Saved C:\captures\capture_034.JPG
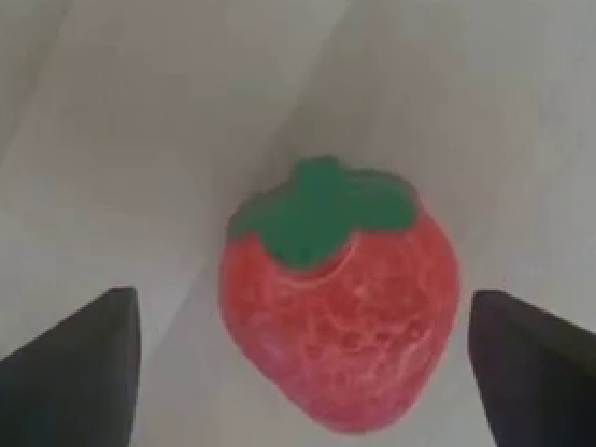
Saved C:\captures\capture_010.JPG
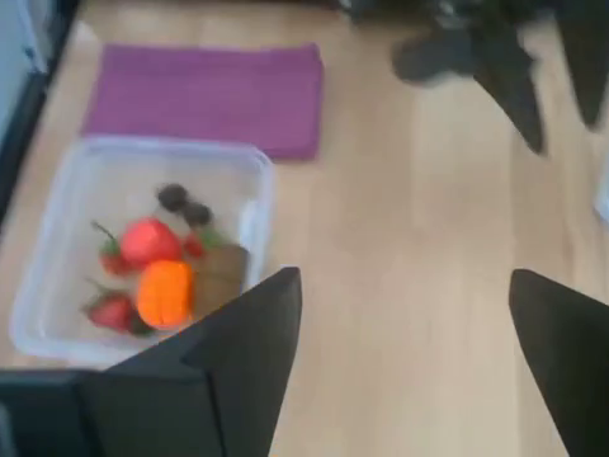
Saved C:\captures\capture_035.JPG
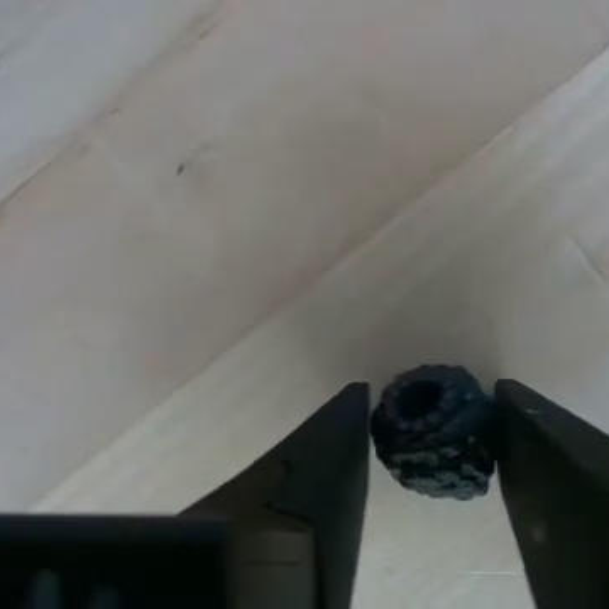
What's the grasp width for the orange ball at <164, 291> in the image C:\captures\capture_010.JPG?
4.0cm

